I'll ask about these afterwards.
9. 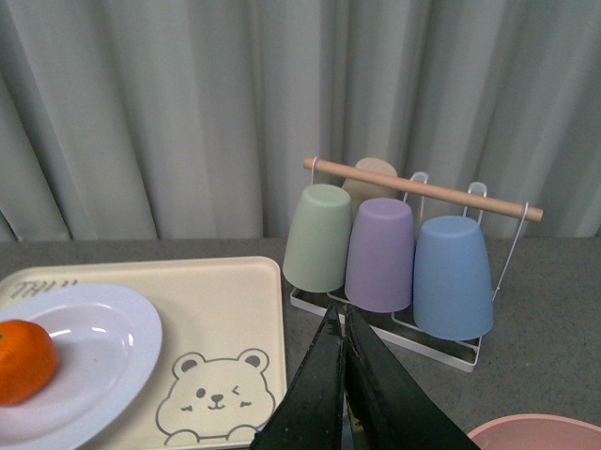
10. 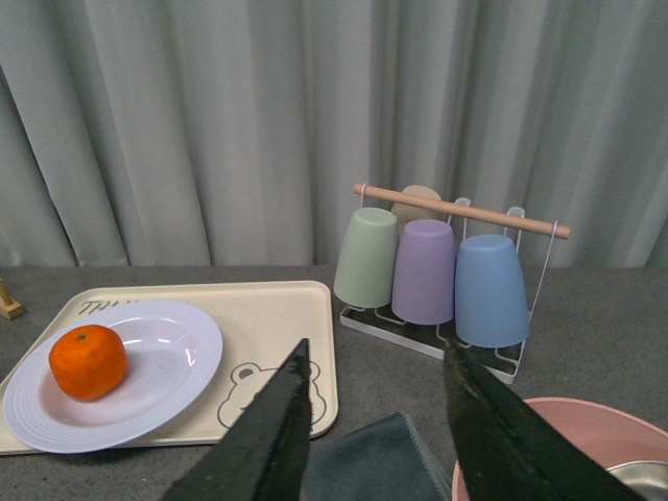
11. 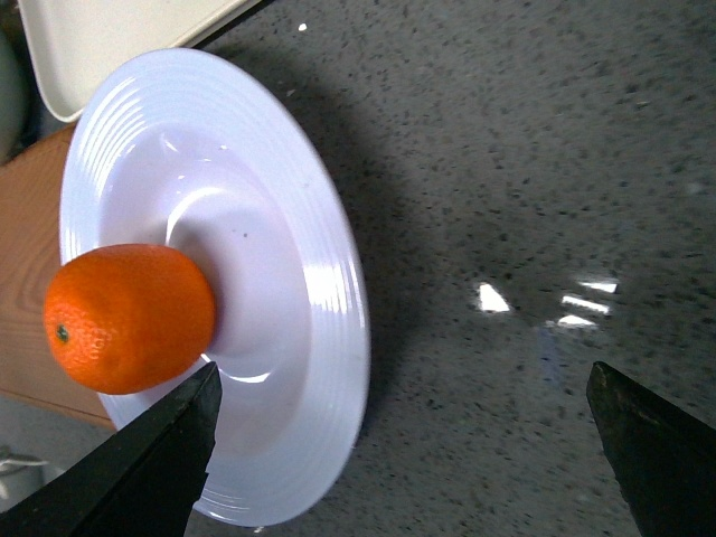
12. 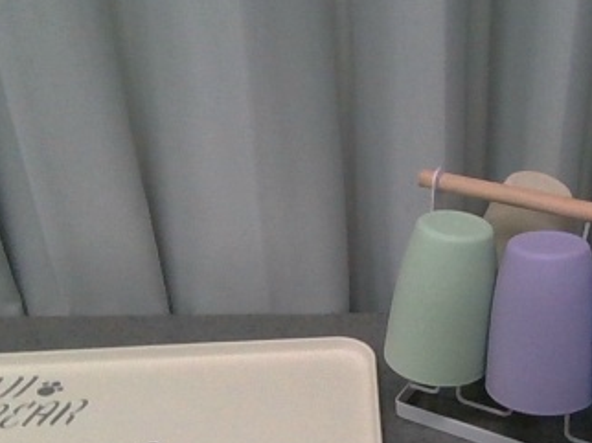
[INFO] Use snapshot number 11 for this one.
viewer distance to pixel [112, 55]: 260 mm
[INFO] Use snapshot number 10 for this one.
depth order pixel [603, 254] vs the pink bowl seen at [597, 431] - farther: pixel [603, 254]
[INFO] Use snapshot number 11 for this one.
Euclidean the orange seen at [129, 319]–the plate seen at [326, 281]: 92 mm
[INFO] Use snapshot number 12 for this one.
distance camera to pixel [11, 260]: 728 mm
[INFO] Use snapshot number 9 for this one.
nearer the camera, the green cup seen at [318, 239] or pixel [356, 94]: the green cup seen at [318, 239]
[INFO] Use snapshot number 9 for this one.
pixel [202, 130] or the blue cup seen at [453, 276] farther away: pixel [202, 130]
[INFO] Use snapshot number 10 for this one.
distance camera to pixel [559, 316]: 579 mm
